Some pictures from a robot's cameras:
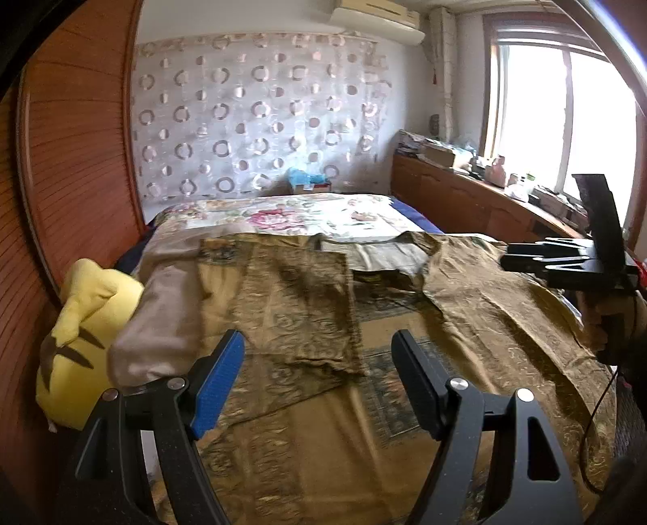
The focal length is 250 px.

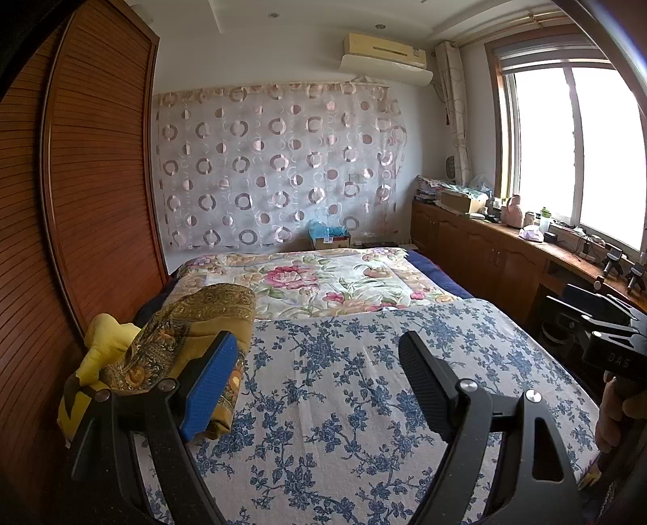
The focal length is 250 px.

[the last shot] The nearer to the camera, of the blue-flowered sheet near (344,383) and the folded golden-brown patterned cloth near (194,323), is the blue-flowered sheet.
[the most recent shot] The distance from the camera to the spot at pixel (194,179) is 1.8 meters.
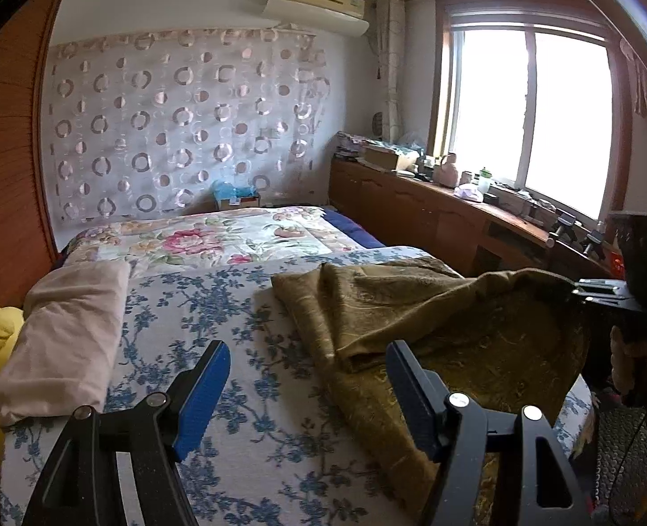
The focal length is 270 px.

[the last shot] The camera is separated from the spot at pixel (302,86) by 1.9 meters.
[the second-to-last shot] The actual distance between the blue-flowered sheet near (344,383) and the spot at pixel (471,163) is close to 2.4 meters.
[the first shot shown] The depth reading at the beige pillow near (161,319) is 0.2 meters.
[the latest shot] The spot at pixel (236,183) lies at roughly 2.0 meters from the camera.
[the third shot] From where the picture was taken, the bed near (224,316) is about 0.3 meters away.
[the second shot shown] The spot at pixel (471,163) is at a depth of 1.8 meters.
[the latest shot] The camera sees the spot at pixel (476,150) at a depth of 1.7 meters.
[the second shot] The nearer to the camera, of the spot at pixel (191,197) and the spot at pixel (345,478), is the spot at pixel (345,478).
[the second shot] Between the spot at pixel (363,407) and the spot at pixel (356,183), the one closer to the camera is the spot at pixel (363,407).
